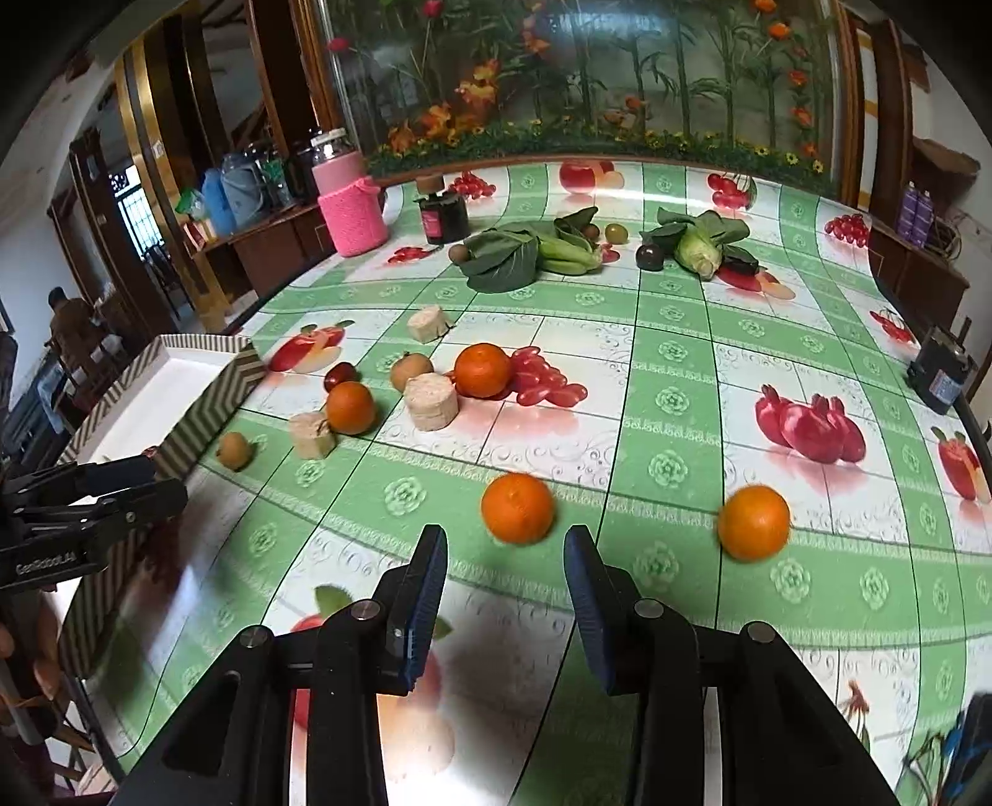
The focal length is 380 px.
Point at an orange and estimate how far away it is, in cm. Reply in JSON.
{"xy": [518, 509], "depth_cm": 15.2}
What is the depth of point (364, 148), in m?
1.079
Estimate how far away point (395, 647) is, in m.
0.070
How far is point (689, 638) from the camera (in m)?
0.063
